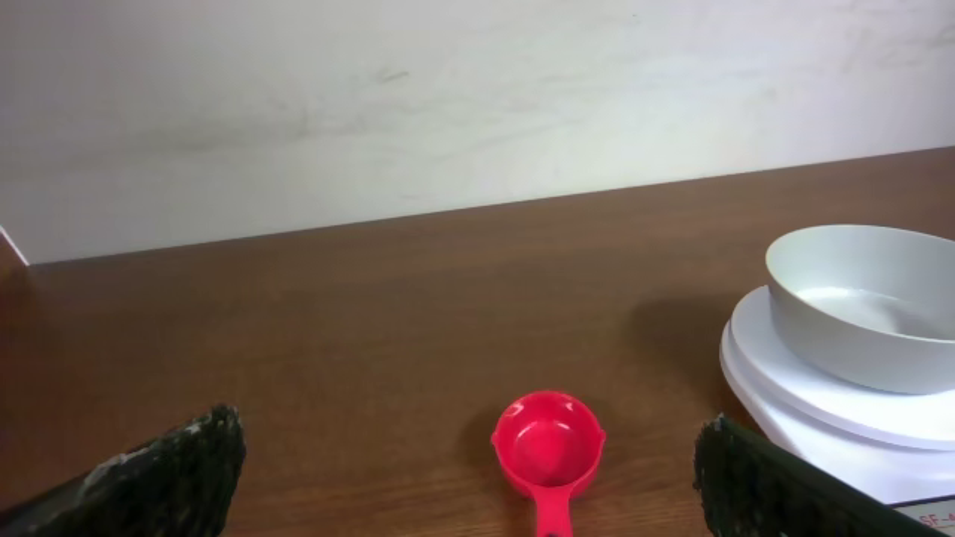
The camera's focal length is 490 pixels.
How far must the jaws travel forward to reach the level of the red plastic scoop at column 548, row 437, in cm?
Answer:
~14.3 cm
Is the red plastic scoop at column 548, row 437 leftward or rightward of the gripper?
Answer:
right
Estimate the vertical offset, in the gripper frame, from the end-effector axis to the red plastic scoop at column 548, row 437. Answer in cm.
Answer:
down 14.3 cm
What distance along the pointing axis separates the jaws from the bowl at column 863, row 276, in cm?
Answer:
~21.1 cm
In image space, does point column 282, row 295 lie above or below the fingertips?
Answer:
above
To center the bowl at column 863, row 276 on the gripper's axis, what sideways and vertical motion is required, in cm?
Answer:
right 25.4 cm, then down 7.1 cm
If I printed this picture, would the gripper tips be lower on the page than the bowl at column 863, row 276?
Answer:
yes
